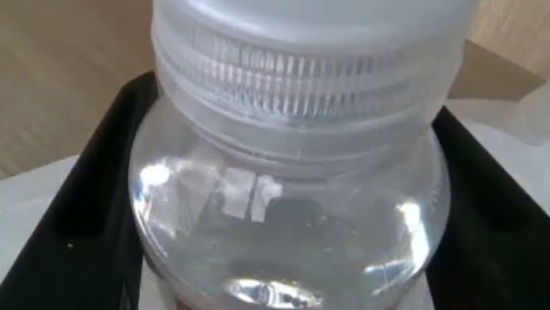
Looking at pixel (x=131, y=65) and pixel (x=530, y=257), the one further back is pixel (x=131, y=65).
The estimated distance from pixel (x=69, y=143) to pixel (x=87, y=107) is 2.3cm.
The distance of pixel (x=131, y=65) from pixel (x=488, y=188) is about 22.4cm.
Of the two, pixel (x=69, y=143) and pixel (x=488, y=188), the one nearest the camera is pixel (x=488, y=188).
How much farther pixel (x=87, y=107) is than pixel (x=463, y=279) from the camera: 16.6cm.
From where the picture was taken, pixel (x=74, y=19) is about 28.6cm away.
